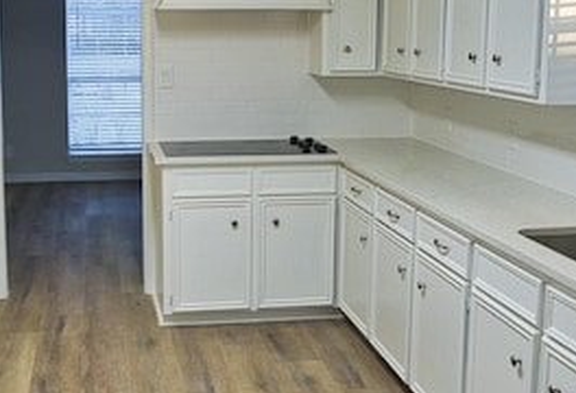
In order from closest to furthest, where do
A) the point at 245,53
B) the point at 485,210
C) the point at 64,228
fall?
the point at 485,210
the point at 245,53
the point at 64,228

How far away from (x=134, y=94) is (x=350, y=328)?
480 cm

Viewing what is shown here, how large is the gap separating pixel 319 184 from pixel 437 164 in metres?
0.64

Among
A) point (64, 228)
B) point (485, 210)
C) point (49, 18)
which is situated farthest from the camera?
point (49, 18)

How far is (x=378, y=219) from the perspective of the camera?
3782mm

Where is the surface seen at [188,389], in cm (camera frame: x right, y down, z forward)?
(-45, 86, 363)

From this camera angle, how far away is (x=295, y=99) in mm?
4804

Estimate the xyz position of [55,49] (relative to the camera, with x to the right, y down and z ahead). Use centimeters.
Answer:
(-242, -153, 812)

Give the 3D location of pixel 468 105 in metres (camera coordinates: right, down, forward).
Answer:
(0.90, -0.46, 4.14)

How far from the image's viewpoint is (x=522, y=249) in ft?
8.22

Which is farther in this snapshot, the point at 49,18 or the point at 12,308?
the point at 49,18

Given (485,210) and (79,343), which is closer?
(485,210)

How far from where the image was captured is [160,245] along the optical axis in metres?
4.60

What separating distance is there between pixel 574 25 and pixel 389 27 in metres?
1.58

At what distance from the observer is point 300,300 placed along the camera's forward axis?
4.40 metres

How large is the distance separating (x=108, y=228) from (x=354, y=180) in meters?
2.99

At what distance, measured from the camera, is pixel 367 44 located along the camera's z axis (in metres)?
4.50

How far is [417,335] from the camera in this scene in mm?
3391

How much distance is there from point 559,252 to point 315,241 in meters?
1.76

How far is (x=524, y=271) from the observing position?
2.51m

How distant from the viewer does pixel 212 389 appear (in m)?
3.64

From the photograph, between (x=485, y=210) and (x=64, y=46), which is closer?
(x=485, y=210)

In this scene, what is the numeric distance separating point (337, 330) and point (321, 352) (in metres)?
0.32
